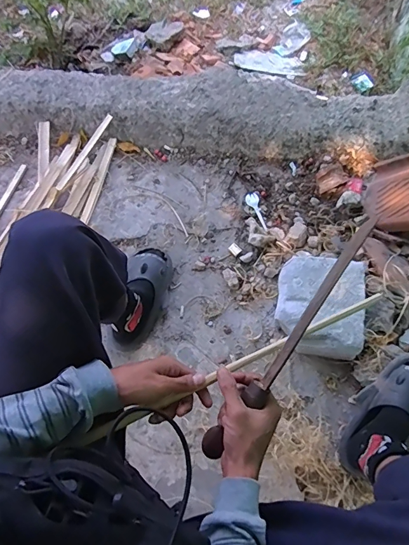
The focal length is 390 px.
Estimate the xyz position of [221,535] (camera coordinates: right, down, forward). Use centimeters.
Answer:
(2.0, 29.9, 44.0)

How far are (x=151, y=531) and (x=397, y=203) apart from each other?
0.975m

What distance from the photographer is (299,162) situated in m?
1.197

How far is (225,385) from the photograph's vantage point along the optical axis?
52.3 centimetres

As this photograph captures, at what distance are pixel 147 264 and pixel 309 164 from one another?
59.3cm

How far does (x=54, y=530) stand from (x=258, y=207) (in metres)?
0.942

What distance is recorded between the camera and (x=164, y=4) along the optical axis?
2.311 metres

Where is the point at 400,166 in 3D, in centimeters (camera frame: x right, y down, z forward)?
(54.5, -29.6, 107.9)

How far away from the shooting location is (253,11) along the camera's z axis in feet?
7.549

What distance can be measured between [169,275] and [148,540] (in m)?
0.745

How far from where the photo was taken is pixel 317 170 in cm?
117.1

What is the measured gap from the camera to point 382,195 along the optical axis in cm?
108.5

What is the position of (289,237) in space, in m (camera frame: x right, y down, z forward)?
(0.235, -0.097, 1.068)

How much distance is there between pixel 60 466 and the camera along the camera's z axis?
38.4cm

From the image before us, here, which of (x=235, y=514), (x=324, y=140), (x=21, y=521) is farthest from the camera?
(x=324, y=140)

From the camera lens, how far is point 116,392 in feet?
1.535

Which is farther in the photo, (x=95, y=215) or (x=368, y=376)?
(x=95, y=215)

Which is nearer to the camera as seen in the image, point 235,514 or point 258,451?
point 235,514

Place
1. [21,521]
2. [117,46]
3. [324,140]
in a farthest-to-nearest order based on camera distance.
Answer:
[117,46], [324,140], [21,521]

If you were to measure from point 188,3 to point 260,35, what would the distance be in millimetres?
483

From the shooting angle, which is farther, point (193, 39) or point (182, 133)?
point (193, 39)

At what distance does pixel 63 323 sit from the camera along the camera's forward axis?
49.5 centimetres

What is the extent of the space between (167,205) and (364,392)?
0.721 meters
